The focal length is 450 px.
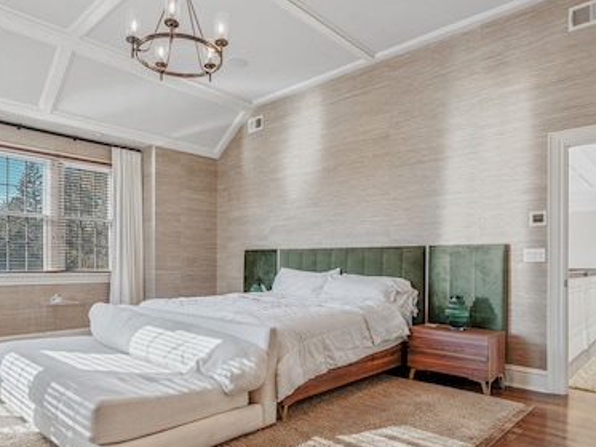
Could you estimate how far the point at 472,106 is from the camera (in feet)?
14.6

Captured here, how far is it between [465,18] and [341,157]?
1811 mm

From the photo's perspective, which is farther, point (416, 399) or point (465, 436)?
point (416, 399)

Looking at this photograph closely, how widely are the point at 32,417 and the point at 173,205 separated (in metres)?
3.95

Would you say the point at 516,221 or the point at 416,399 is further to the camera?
the point at 516,221

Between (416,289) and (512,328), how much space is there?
0.91 meters

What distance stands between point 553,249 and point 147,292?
483 cm

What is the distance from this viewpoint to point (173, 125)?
6.00 metres

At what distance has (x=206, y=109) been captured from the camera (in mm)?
6047

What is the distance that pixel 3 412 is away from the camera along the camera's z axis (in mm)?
2937

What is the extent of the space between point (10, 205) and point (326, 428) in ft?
14.9

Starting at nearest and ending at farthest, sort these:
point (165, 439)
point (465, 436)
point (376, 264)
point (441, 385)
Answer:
point (165, 439)
point (465, 436)
point (441, 385)
point (376, 264)

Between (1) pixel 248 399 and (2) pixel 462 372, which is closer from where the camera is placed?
(1) pixel 248 399

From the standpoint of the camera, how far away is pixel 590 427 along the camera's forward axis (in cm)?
299

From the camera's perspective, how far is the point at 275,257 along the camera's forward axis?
5.86m

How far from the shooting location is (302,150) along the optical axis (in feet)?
19.0

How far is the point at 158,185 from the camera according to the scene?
6.14 metres

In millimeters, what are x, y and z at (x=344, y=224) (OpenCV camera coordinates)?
(528, 27, 5288)

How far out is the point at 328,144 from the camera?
18.2ft

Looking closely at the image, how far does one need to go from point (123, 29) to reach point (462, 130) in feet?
11.1

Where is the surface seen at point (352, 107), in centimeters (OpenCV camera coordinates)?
(61, -132, 535)

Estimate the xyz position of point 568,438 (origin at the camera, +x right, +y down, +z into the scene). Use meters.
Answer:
(1.68, 1.35, 2.79)

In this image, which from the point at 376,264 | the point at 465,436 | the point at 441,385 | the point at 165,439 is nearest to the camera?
the point at 165,439
